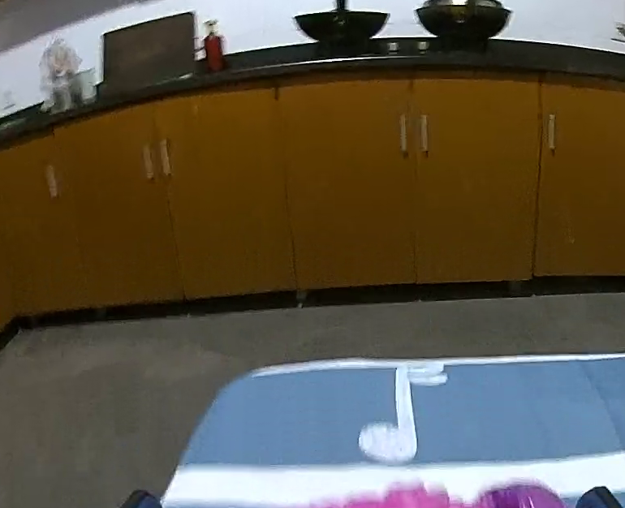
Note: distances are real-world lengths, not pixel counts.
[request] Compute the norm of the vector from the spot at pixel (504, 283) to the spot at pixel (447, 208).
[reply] ~34.9 centimetres.
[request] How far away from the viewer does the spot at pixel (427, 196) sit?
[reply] ~145.5 centimetres.
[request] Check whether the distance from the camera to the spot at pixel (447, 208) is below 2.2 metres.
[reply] Yes.
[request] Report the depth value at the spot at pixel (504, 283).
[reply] ~157.8 centimetres.
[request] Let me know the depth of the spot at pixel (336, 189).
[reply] ~147.7 centimetres.
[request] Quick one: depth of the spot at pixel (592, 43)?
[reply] ~170.8 centimetres.
